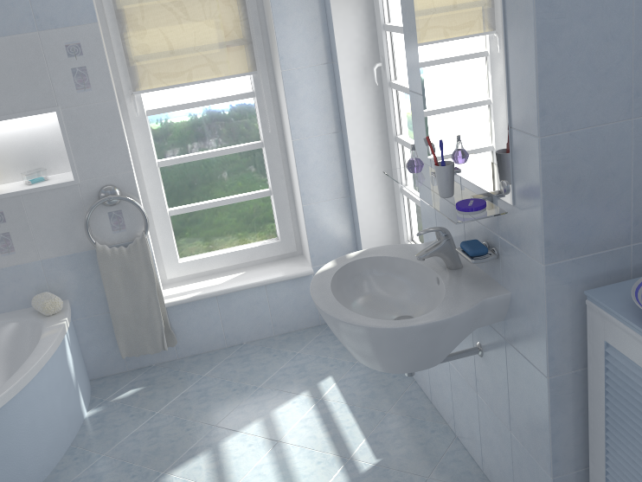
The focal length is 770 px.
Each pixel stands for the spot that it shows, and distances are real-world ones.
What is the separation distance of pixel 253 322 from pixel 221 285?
0.26 m

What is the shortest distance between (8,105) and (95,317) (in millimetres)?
1066

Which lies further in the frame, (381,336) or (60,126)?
(60,126)

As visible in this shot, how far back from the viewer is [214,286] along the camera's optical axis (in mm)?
3888

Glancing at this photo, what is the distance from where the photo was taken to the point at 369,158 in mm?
3739

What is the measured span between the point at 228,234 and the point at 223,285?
284 millimetres

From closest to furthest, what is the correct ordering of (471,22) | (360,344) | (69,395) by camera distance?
(471,22), (360,344), (69,395)

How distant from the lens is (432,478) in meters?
2.76

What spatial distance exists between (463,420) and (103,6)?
2404 millimetres

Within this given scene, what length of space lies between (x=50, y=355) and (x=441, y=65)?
2011mm

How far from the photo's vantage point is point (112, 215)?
3.63 meters

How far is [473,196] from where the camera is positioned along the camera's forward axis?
7.16ft

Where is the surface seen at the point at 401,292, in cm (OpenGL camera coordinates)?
(27, -17, -255)

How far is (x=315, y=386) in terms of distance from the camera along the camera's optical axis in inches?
137

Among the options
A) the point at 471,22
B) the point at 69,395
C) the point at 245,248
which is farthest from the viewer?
the point at 245,248

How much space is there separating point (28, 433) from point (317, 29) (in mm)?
2151

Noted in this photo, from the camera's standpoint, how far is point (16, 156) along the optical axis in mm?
3632

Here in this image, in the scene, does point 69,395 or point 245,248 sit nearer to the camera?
point 69,395

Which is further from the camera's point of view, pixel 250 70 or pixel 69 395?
pixel 250 70

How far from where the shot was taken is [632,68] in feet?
6.01

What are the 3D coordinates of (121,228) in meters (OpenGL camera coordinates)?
(-0.94, 0.06, -3.66)

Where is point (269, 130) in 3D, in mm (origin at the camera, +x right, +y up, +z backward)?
(-256, 552, -3848)

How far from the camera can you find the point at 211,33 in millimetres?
3650
